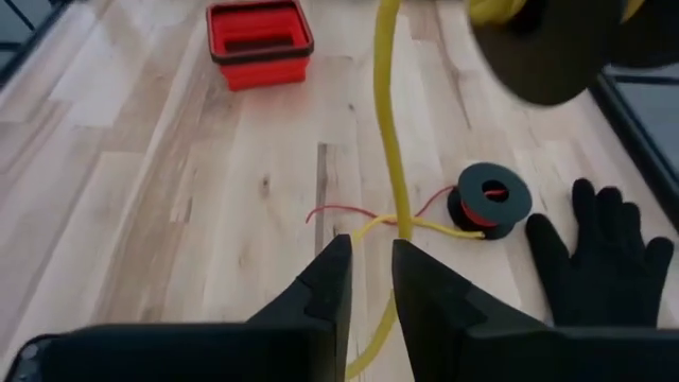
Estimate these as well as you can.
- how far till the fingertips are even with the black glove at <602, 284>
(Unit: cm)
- The fingertips would draw even with the black glove at <602, 284> after a forward move of 14.8 centimetres.
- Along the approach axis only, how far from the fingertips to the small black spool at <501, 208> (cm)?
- Along the gripper's pointing direction, the small black spool at <501, 208> lies ahead of the fingertips by 18.4 centimetres.
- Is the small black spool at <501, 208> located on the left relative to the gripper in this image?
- nope
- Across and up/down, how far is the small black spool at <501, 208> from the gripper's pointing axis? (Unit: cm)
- To center the small black spool at <501, 208> on the tool axis, the gripper moves 13.0 centimetres to the right and 6.3 centimetres down.
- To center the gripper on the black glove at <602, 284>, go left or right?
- Compared with the jaws, the black glove at <602, 284> is off to the right.
